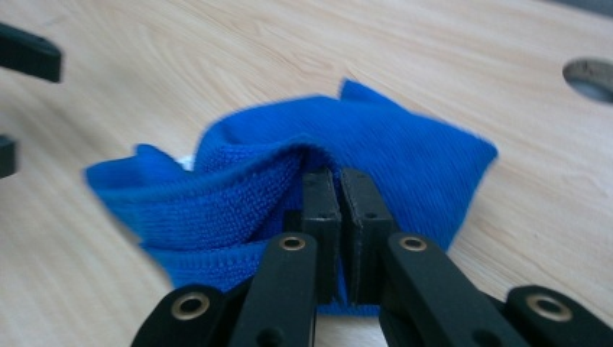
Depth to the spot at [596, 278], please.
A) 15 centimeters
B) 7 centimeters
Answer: A
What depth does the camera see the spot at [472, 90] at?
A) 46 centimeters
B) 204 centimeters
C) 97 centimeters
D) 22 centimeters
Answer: D
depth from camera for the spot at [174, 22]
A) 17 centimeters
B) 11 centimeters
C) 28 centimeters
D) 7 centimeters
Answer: C
